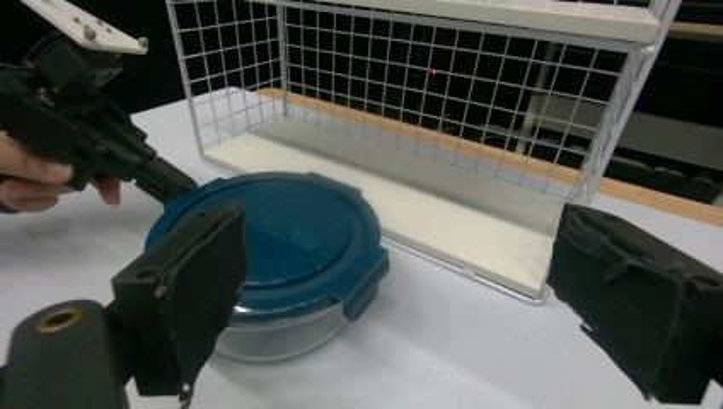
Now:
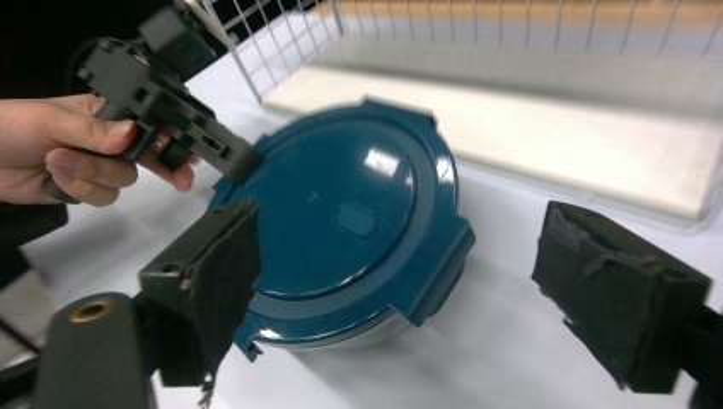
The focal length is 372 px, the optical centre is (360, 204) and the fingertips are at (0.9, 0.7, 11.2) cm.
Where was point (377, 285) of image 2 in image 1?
[321, 282]
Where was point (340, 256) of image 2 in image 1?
[291, 262]
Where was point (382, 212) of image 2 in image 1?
[326, 238]
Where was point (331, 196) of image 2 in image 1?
[283, 225]
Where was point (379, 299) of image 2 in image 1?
[323, 290]
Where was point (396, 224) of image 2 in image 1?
[336, 247]
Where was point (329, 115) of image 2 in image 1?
[277, 174]
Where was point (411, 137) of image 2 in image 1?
[345, 198]
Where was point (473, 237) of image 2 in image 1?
[388, 266]
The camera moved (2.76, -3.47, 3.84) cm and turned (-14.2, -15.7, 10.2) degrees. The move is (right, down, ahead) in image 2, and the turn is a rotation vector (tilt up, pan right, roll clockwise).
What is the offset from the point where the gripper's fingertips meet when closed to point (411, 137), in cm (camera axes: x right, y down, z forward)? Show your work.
Same point in image 1: (345, 198)
Lens distortion: small
Corrected for the turn = (345, 198) rotated by (14.2, 15.7, -10.2) degrees = (440, 95)
Parallax in y = 95 - 137 = -42 px
Pixels from centre = 95 - 204 = -109 px
Depth = (focal length * move down - pixels from centre * move ahead) / parallax = (372 * (-3.47) - (-109) * 3.84) / (-42) = (-1290.84 - (-418.56)) / (-42) = -872.28 / (-42) = 20.8 cm
Right of the camera = (x - centre x) * depth / focal length = (411 - 360) * 20.8 / 372 = 2.9 cm
Down from the camera = (y - centre y) * depth / focal length = (137 - 204) * 20.8 / 372 = -3.7 cm
Offset = (right, down, depth) - fingertips = (2.9, -3.7, 20.8) - (0.9, 0.7, 11.2) = (2.0, -4.4, 9.6) cm
Between the fingers? no
